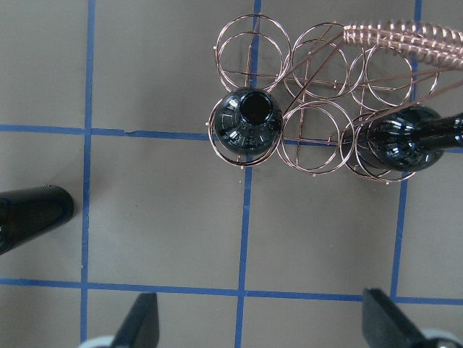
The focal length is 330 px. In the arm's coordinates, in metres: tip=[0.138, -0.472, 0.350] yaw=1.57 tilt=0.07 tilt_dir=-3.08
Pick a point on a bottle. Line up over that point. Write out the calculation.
Bottle: pixel (248, 119)
Going straight down, the gripper lands at: (242, 206)
Error right in the picture ≈ 0.000 m
Error up in the picture ≈ 0.097 m
Picture right, in the arm's axes = (cos(yaw), sin(yaw)) = (cos(1.57), sin(1.57)) = (0.001, 1.000)
Picture up, in the arm's axes = (-sin(yaw), cos(yaw)) = (-1.000, 0.001)
Move = error right * picture right + error up * picture up = 0.000 * (0.001, 1.000) + 0.097 * (-1.000, 0.001) = (-0.097, 0.000) m
Target = tip + move = (0.138, -0.472) + (-0.097, 0.000) = (0.041, -0.472) m
Distance to move = sqrt((-0.097)^2 + 0.000^2) = 0.097 m
Lined up before moving (within 0.02 m)? 0.097 >= 0.02, so no
